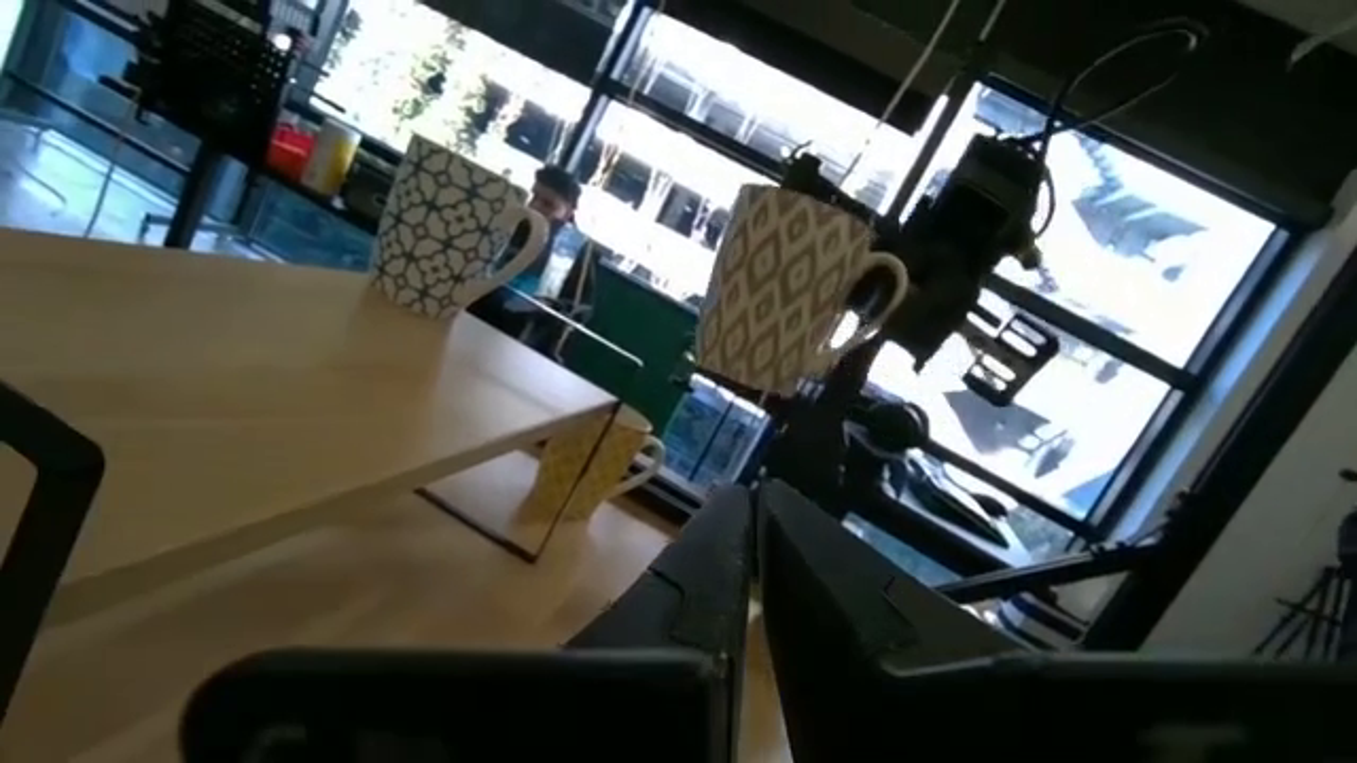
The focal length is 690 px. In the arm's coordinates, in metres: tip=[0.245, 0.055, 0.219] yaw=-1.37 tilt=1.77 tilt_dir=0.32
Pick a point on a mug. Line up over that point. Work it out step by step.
Mug: pixel (454, 210)
Where the gripper would land: below the image
Offset right in the image: about -0.190 m
Offset up in the image: about 0.352 m
Image right, in the arm's axes = (cos(yaw), sin(yaw)) = (cos(-1.37), sin(-1.37)) = (0.199, -0.980)
Image up, in the arm's axes = (-sin(yaw), cos(yaw)) = (0.980, 0.199)
Move = offset right * image right + offset up * image up = -0.190 * (0.199, -0.980) + 0.352 * (0.980, 0.199) = (0.307, 0.256) m
Goal = tip + move = (0.245, 0.055) + (0.307, 0.256) = (0.552, 0.311) m
Length of the move = sqrt(0.307^2 + 0.256^2) = 0.400 m
Lined up to begin with (within 0.02 m)? 0.400 >= 0.02, so no
